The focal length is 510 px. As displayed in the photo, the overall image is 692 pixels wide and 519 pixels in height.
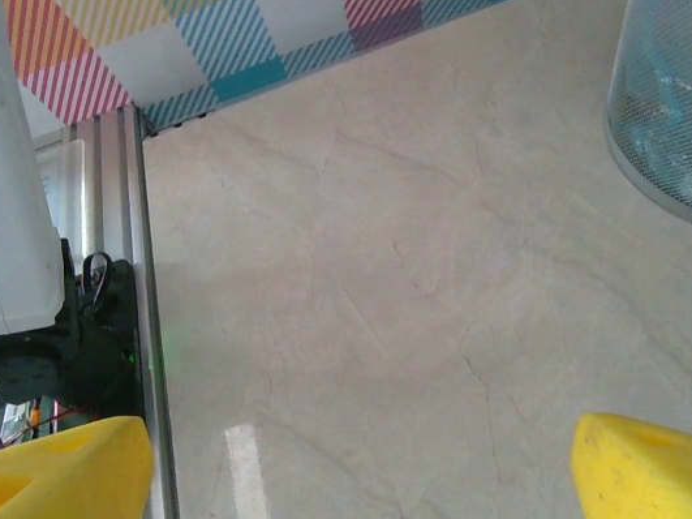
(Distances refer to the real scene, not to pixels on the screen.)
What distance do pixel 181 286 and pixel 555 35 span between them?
0.43 metres

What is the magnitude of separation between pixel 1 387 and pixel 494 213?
369 mm

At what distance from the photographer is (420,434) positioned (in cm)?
35.2

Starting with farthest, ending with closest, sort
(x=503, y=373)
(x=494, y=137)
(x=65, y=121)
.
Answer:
(x=65, y=121) → (x=494, y=137) → (x=503, y=373)

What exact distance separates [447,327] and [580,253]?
0.382ft

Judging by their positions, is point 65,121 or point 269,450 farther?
point 65,121

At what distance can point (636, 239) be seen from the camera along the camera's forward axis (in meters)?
0.38

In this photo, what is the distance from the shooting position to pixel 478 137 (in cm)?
45.6

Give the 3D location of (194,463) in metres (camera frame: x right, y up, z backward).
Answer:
(-0.111, -0.149, -0.377)

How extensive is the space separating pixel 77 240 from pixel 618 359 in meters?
0.48

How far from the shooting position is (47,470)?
71 mm

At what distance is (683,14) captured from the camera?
259mm

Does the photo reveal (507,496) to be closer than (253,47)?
Yes

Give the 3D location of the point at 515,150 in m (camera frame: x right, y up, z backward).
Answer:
(0.147, 0.095, -0.440)

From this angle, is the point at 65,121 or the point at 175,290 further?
the point at 65,121

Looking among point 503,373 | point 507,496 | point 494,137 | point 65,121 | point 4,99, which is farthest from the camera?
point 65,121

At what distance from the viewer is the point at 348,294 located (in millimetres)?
413

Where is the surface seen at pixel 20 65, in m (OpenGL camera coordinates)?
(-0.331, 0.197, -0.515)

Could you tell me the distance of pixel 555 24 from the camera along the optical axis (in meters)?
0.50

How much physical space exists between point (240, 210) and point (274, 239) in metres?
0.05

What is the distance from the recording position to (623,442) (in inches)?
3.03

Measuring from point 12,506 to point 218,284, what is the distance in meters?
0.39

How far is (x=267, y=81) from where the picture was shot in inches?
24.17
